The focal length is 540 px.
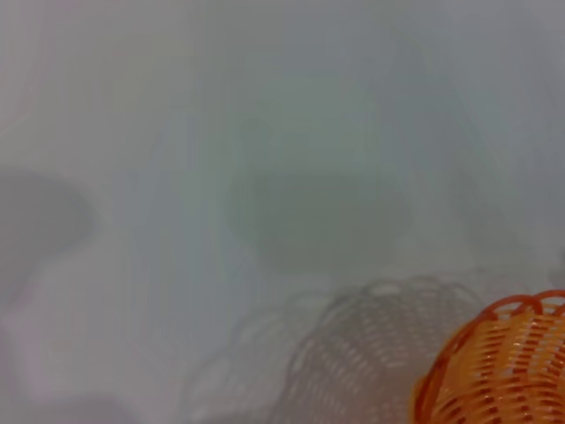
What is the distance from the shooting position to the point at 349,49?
12.91 inches

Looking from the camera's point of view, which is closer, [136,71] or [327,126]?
[136,71]

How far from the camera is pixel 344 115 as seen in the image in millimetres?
308

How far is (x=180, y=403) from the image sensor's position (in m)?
0.208

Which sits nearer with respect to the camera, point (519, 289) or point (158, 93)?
point (158, 93)

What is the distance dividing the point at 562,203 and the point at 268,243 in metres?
0.275

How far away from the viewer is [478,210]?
0.352 metres

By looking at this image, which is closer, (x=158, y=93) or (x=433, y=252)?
(x=158, y=93)

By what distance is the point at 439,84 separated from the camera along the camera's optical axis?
0.370 metres

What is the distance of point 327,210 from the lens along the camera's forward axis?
0.914ft

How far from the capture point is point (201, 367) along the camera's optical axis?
0.710 feet

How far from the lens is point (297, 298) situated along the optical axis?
0.824ft

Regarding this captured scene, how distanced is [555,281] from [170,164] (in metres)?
0.285

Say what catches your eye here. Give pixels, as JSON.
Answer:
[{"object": "basket", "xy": [499, 367]}]

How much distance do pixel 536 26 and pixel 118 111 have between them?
40.8cm

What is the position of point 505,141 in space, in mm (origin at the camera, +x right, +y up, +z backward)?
(166, 53, -394)

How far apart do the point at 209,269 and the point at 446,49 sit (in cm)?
26.1

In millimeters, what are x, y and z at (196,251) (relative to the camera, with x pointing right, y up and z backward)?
(-34, -16, -229)
